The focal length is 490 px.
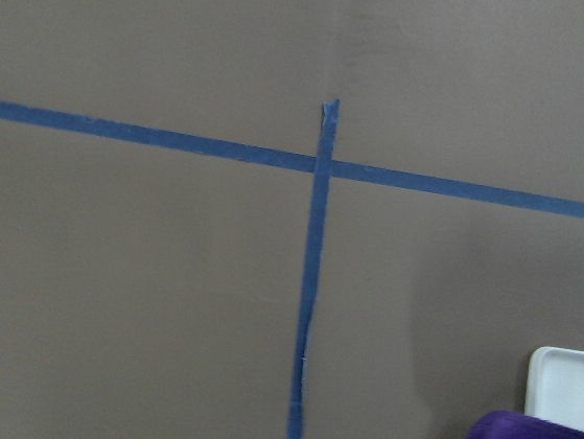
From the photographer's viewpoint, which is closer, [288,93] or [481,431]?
[481,431]

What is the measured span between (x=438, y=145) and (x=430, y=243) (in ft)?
0.207

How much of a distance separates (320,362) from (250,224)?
0.099 metres

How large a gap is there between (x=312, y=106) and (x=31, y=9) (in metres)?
0.196

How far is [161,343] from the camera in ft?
1.021

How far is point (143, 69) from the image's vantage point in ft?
1.058

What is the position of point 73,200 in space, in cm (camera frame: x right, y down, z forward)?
(-14.0, -1.2, 31.0)

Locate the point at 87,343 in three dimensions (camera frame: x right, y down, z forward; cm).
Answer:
(-13.0, 7.9, 30.6)

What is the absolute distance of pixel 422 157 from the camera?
0.316m

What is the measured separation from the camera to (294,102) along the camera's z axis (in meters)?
0.322

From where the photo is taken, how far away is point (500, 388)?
30.3cm

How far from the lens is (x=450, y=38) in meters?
0.321

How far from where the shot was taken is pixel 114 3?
325mm

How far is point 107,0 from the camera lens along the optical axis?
324 millimetres

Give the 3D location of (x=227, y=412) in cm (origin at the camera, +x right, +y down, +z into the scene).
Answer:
(-4.1, 12.3, 31.0)

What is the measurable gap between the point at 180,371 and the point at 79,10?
0.246 metres

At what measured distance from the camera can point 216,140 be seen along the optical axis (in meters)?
0.321

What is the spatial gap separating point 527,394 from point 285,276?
165 mm

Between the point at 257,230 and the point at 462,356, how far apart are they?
15.2 centimetres

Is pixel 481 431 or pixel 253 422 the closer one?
pixel 481 431

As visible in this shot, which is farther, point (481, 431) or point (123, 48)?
point (123, 48)
